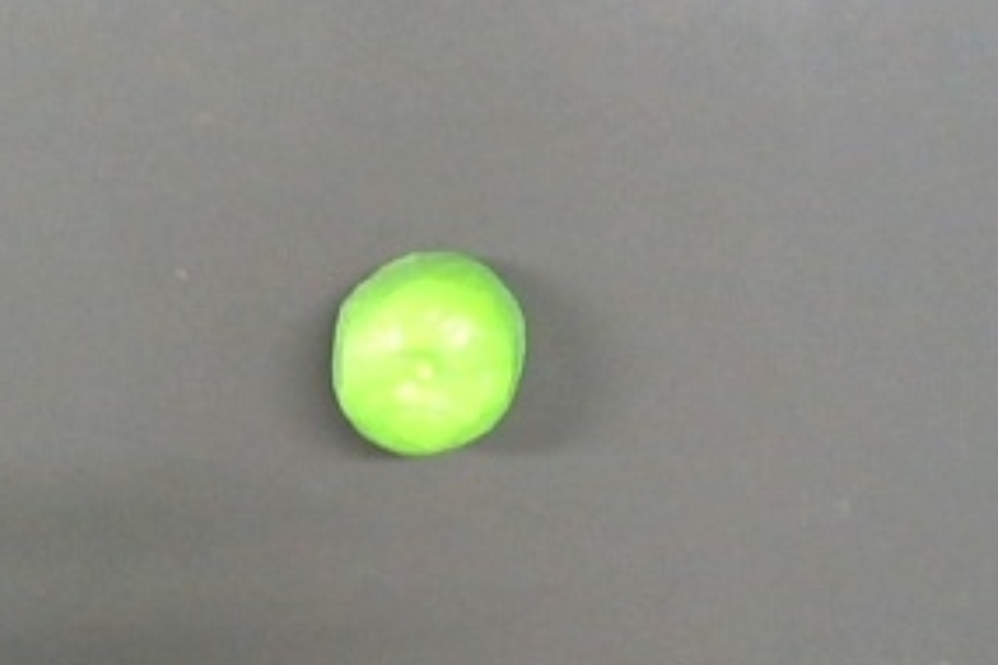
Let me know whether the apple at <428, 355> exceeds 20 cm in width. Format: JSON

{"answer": false}

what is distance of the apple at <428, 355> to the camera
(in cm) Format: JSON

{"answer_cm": 48.8}

